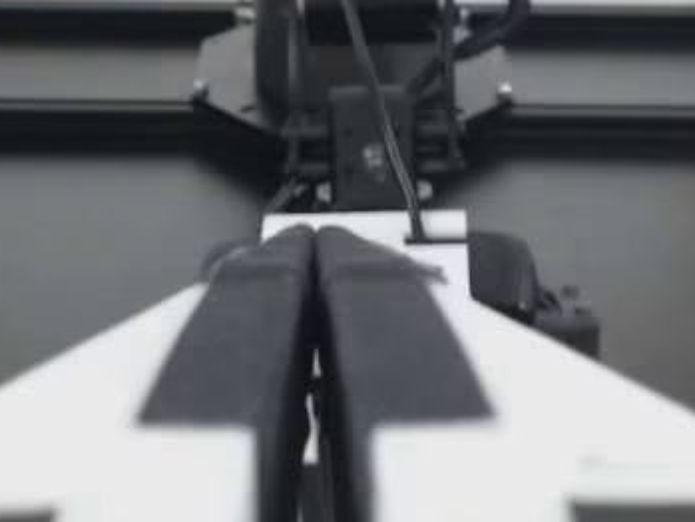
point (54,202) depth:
70 cm.
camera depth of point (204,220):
69 cm.
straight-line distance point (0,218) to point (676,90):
43 cm.
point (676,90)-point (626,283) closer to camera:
Point (626,283).
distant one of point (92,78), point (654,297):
Point (92,78).
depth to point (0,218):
69 cm.
